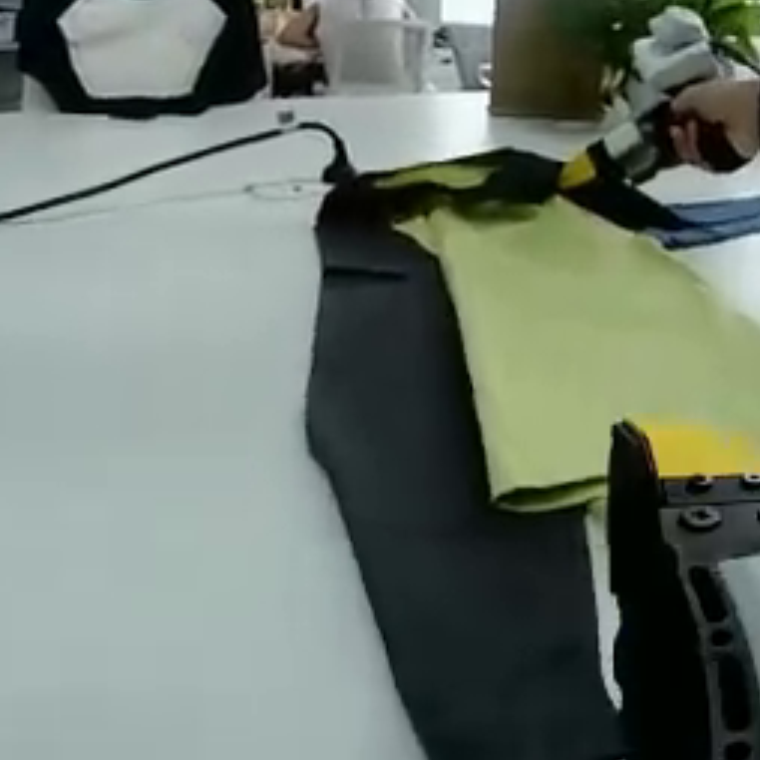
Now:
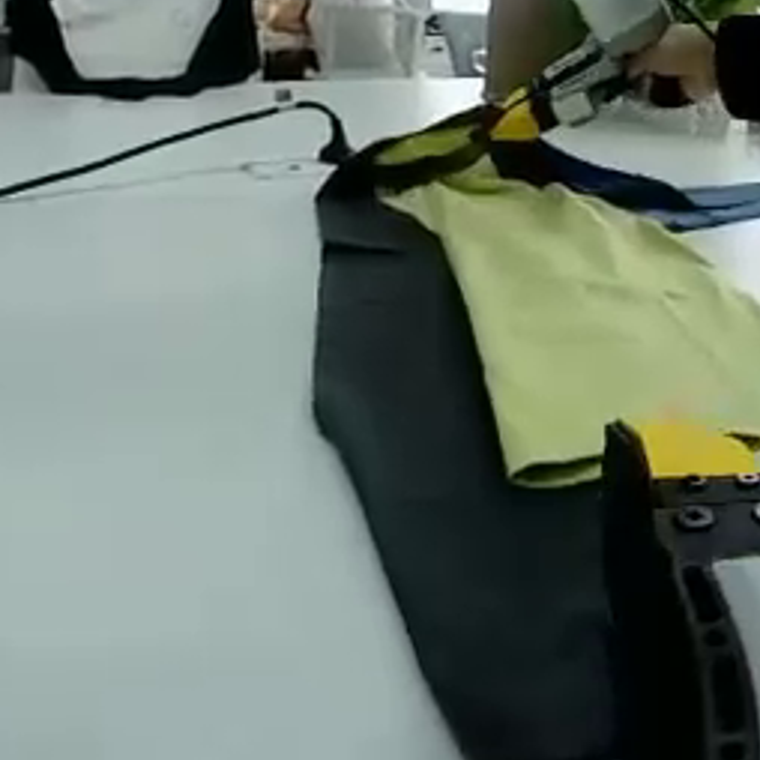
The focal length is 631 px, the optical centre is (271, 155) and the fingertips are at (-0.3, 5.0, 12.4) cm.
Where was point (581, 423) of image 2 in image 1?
[568, 448]
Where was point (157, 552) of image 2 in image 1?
[148, 570]
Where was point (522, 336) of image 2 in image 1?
[514, 359]
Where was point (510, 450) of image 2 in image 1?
[495, 474]
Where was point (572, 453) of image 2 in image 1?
[556, 478]
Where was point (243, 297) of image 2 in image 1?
[241, 322]
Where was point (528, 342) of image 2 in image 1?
[520, 365]
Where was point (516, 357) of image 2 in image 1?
[507, 381]
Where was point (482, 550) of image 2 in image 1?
[462, 573]
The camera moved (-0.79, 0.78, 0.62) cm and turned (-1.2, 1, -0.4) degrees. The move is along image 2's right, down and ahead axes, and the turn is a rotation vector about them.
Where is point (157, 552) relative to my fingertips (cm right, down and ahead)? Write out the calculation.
In image 1: (148, 570)
Lens distortion: too large to triangulate
Depth by eye ~ 15.9 cm
Right of the camera ~ -3.4 cm
Down from the camera ~ 11.8 cm
From the fingertips = (right, down, depth) - fingertips = (-3.4, 11.8, 15.9) - (-0.3, 5.0, 12.4) = (-3.1, 6.8, 3.5) cm
If I closed now, would that point be between the fingertips? no
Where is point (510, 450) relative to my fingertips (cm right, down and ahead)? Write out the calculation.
In image 1: (495, 474)
Lens distortion: significant, but it mostly cancels in the depth
With the camera's turn undone = (495, 474) rotated by (1.2, -1, 0.4) degrees = (478, 457)
Parallax in x = 478 - 510 = -32 px
Pixels from centre = 478 - 271 = 207 px
Depth = (focal length * move right - pixels from centre * move ahead) / parallax = (631 * (-0.79) - 207 * 0.62) / (-32) = (-498.49 - 128.34) / (-32) = -626.83 / (-32) = 19.6 cm
Right of the camera ~ 8.5 cm
Down from the camera ~ 10.5 cm
From the fingertips = (right, down, depth) - fingertips = (8.5, 10.5, 19.6) - (-0.3, 5.0, 12.4) = (8.8, 5.5, 7.2) cm
If I closed now, would that point be between the fingertips? no
